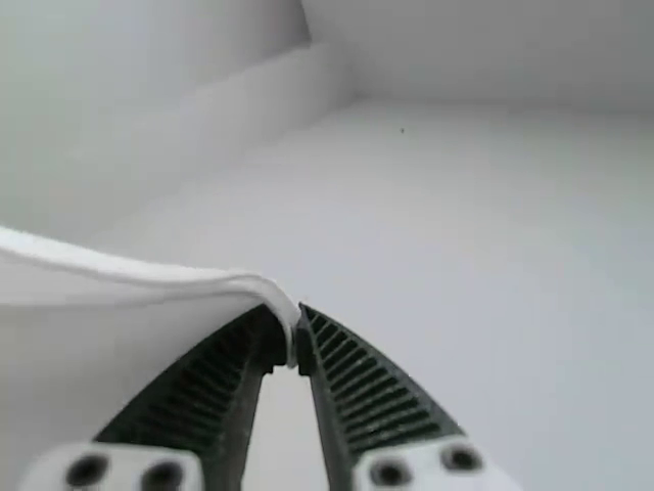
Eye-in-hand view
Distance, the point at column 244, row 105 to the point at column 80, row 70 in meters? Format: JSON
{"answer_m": 0.338}
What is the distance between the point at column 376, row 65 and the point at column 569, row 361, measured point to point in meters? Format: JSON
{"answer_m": 0.826}
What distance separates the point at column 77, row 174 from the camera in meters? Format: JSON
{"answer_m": 0.978}
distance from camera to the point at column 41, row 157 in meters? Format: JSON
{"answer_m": 0.951}
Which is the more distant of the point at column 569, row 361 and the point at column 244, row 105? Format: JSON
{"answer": "point at column 244, row 105"}
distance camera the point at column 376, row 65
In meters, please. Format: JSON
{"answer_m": 1.033}
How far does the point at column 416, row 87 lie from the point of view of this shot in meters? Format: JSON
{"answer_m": 0.971}
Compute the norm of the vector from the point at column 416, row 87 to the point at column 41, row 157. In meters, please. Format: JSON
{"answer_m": 0.783}
